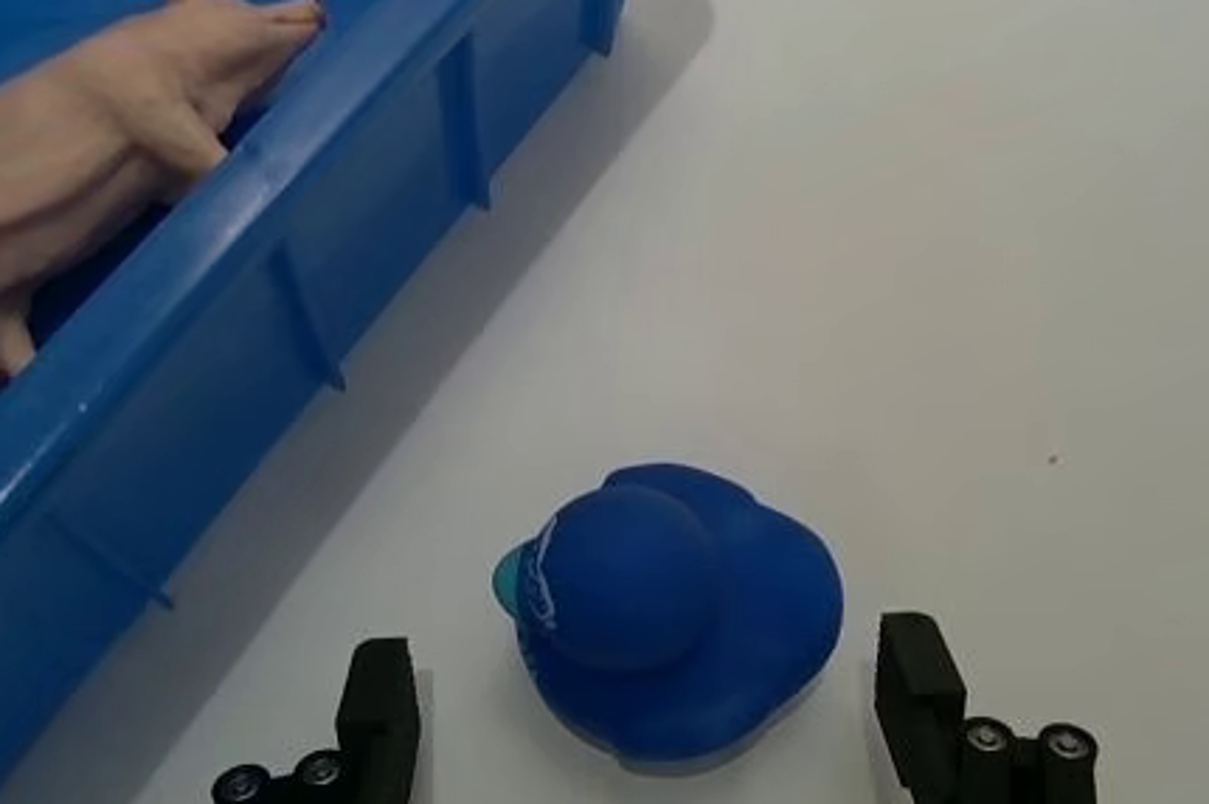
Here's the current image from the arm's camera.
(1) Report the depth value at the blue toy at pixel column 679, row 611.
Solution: 6.1 inches
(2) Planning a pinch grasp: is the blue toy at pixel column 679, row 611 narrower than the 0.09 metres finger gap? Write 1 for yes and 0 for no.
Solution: 1
